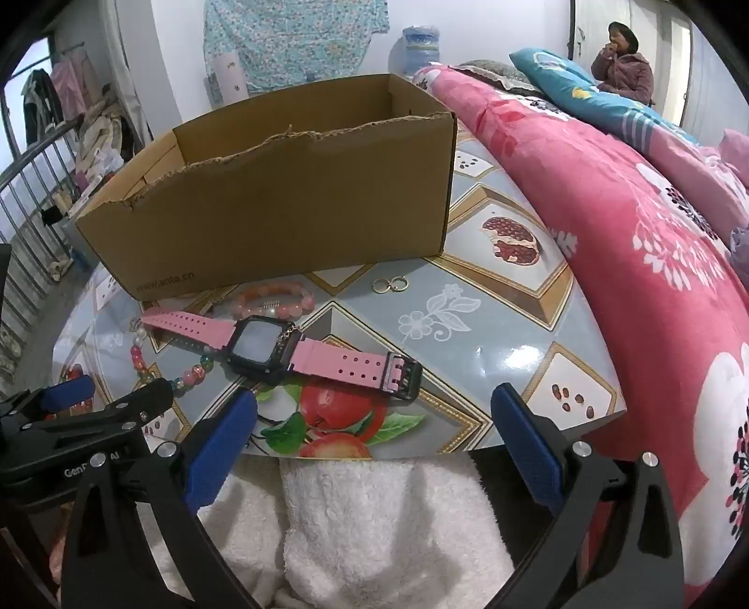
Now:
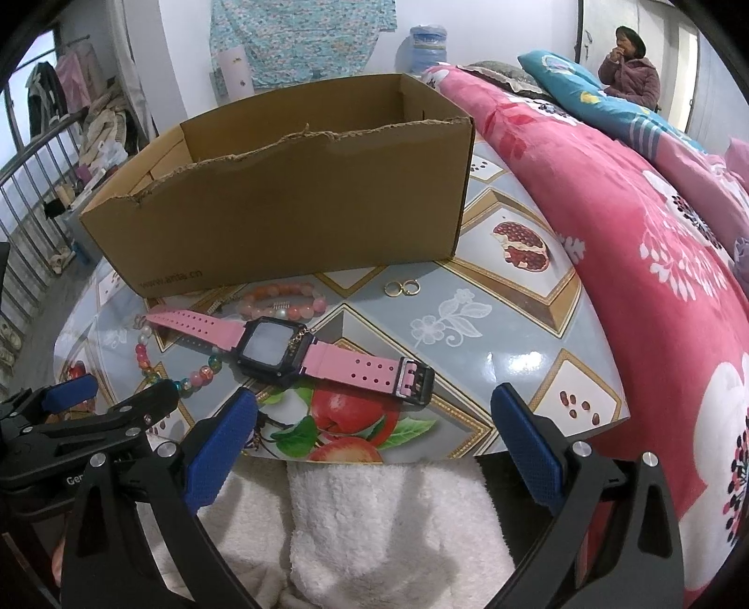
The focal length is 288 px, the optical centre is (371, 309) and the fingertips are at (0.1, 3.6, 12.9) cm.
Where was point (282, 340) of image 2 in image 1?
[271, 337]
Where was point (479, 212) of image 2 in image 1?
[468, 208]
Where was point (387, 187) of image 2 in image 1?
[371, 184]
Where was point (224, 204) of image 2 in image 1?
[213, 205]
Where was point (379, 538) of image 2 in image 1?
[370, 535]
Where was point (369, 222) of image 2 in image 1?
[355, 220]
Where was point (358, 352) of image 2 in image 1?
[345, 349]
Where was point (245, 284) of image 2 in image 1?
[237, 285]
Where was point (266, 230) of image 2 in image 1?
[254, 230]
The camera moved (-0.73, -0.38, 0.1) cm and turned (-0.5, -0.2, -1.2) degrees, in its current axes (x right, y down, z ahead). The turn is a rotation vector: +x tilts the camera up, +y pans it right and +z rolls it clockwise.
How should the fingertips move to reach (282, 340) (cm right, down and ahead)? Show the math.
In image 1: (271, 337)
Lens distortion: too large to triangulate
Depth ≈ 16.9 cm
Right of the camera ≈ -5.4 cm
Down from the camera ≈ 1.9 cm
From the fingertips = (right, down, depth) − fingertips = (-5.4, 1.9, 16.9) − (0.1, 3.6, 12.9) = (-5.5, -1.7, 4.0) cm
Between the fingers? no
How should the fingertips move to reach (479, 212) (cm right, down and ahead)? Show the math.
In image 1: (468, 208)
Lens distortion: small
With the camera's turn undone = (468, 208) rotated by (0.5, 0.2, 1.2) degrees = (472, 207)
Disparity in x = 472 − 479 = -7 px, too small to triangulate
Depth ≈ 25.1 cm
Right of the camera ≈ 10.3 cm
Down from the camera ≈ -9.3 cm
From the fingertips = (right, down, depth) − fingertips = (10.3, -9.3, 25.1) − (0.1, 3.6, 12.9) = (10.2, -12.9, 12.2) cm
Between the fingers? no
